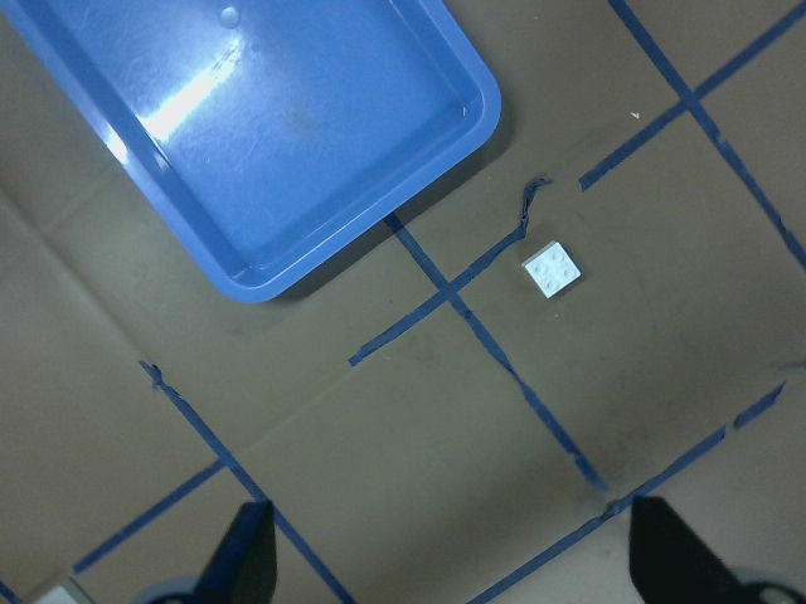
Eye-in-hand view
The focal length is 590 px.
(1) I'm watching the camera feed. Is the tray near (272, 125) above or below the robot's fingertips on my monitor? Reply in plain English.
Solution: In the photo, the tray near (272, 125) is above the robot's fingertips.
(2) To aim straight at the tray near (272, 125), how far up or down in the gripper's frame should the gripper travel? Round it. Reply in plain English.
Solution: The tray is 16 cm up.
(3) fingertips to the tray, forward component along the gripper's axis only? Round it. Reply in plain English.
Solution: About 33 cm.
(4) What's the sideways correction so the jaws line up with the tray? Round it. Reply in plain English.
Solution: Probably 12 cm to the left.
